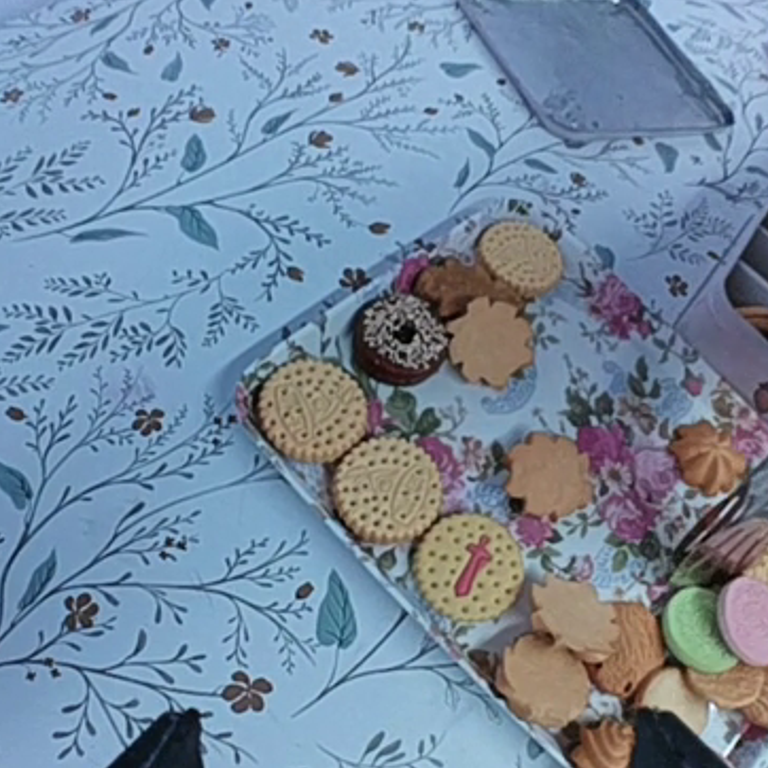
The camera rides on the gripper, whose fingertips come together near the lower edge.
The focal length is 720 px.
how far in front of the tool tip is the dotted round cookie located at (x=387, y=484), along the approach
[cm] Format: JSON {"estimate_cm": 19.7}
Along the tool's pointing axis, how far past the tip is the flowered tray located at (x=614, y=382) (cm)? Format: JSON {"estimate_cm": 27.4}
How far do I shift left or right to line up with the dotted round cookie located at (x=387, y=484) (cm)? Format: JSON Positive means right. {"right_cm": -1.4}
